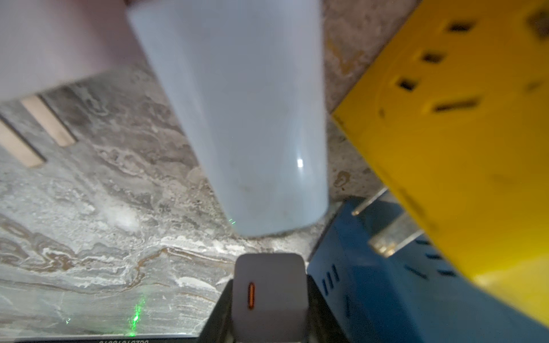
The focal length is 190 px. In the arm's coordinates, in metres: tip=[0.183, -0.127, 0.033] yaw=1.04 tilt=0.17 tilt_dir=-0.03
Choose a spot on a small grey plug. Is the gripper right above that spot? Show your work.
Small grey plug: at (268, 285)
Where the gripper would land: (266, 241)
Gap right in the picture: about -0.001 m
Gap up in the picture: about 0.026 m (measured in the arm's xy plane; from this camera angle, the point appears below the landing spot)
Picture right, in the arm's axes = (cos(yaw), sin(yaw)) = (cos(1.04), sin(1.04)) = (0.506, 0.862)
Picture up, in the arm's axes = (-sin(yaw), cos(yaw)) = (-0.862, 0.506)
Move = gap right * picture right + gap up * picture up = -0.001 * (0.506, 0.862) + 0.026 * (-0.862, 0.506) = (-0.023, 0.012) m
New position = tip + move = (0.183, -0.127) + (-0.023, 0.012) = (0.160, -0.115) m
Length of the move = sqrt((-0.023)^2 + 0.012^2) = 0.026 m
Lined up (within 0.02 m)? 0.026 >= 0.02, so no
